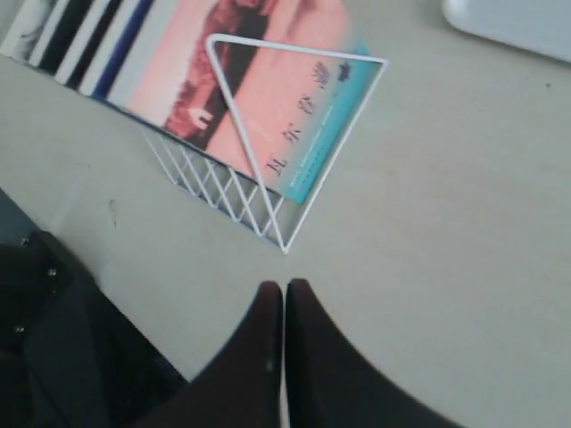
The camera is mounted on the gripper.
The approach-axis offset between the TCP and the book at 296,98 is 22.0 centimetres.
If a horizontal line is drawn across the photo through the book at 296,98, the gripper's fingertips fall below it.
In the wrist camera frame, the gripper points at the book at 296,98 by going up.
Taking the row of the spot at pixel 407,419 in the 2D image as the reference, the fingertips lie above it.
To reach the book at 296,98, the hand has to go right.
